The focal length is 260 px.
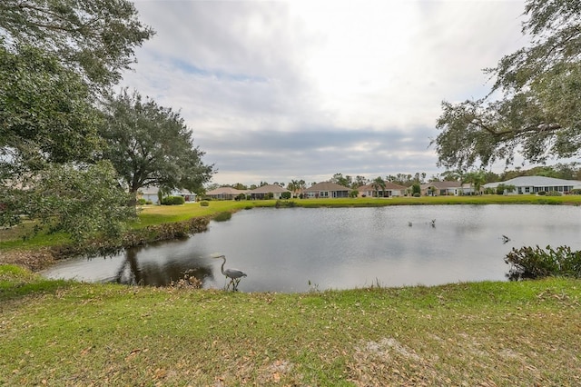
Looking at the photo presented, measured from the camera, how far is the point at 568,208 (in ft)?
104

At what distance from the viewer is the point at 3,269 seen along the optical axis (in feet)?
26.0

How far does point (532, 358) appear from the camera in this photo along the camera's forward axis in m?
3.51

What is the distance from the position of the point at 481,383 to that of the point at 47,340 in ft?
19.5

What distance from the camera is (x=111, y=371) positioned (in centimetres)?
326

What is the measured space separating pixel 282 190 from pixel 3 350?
66.5 m

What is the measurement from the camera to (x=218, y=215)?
30266 mm

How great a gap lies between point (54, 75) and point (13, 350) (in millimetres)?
5313

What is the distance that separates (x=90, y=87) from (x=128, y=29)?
2245mm

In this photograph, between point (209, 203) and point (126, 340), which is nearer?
point (126, 340)

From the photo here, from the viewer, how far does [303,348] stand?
12.4ft

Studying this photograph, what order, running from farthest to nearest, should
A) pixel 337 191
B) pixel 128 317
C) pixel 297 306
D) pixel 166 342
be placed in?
pixel 337 191, pixel 297 306, pixel 128 317, pixel 166 342

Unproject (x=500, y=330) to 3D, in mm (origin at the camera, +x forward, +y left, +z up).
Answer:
(4336, -3502, -2277)

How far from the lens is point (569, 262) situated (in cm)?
852

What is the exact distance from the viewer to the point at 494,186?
234 feet

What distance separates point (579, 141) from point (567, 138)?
0.49 metres

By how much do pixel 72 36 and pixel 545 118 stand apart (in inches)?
552

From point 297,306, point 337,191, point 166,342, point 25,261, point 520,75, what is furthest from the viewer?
point 337,191

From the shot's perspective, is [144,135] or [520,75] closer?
[520,75]

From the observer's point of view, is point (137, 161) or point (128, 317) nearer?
point (128, 317)

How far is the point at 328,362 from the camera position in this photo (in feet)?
11.3

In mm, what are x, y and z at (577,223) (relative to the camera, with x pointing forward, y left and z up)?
(20875, -23053, -2367)

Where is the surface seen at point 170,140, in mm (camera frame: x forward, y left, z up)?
(20266, 9369, 4137)
